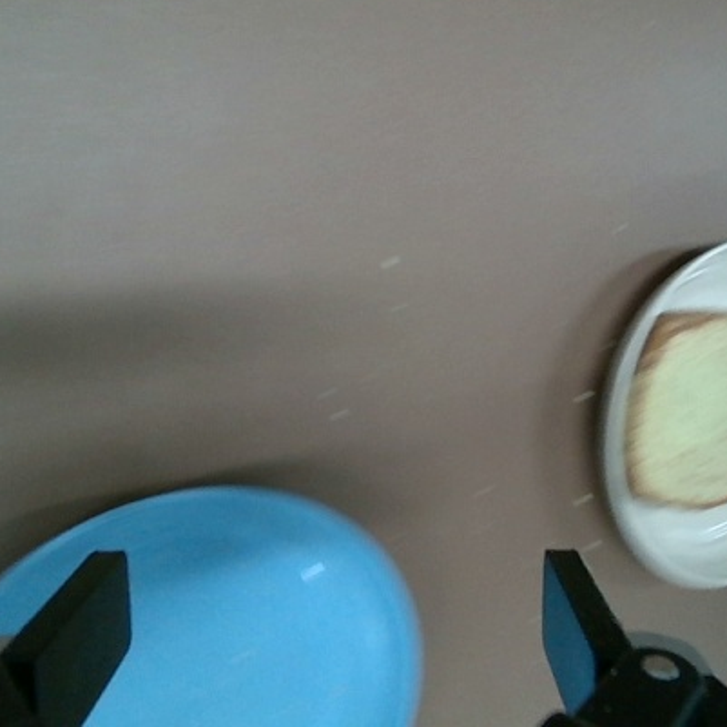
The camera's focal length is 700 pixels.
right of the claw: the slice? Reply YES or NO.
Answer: YES
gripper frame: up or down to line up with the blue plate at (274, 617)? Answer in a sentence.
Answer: Shift down.
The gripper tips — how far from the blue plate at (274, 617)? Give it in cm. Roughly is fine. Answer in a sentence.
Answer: It measures 17 cm.
